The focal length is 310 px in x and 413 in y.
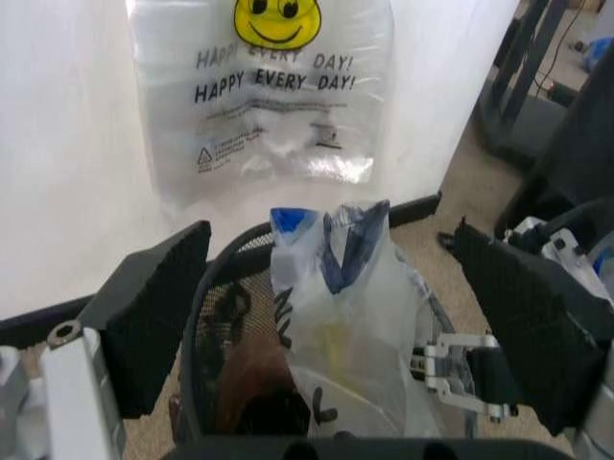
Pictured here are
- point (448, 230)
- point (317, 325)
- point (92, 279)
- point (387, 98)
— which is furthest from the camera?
point (448, 230)

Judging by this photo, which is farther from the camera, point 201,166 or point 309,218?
point 201,166

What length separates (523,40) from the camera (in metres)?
1.14

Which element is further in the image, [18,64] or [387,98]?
[387,98]

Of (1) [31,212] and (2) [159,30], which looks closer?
(2) [159,30]

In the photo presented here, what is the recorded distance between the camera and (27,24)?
28.4cm

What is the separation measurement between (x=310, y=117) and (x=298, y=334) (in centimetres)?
25.7

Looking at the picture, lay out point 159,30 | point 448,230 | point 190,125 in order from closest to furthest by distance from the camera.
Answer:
1. point 159,30
2. point 190,125
3. point 448,230

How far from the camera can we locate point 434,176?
29.69 inches

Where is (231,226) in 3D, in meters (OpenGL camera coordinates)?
(-0.127, 0.006, -0.529)

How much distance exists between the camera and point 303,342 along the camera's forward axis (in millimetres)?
238

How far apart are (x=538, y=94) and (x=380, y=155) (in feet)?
4.69

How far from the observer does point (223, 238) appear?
53.2 centimetres

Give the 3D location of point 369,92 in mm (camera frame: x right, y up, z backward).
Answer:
(86, 141, -424)

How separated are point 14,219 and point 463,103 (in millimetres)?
756

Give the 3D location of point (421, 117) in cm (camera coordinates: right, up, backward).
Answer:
(22.5, 16.7, -61.1)

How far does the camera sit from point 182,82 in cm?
32.1

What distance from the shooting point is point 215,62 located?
33.8 cm

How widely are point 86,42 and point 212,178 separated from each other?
16.4cm

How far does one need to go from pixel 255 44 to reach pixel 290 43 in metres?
0.04

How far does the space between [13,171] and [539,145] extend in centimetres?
132.6

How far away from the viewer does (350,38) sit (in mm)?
380

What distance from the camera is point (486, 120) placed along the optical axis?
109.4cm
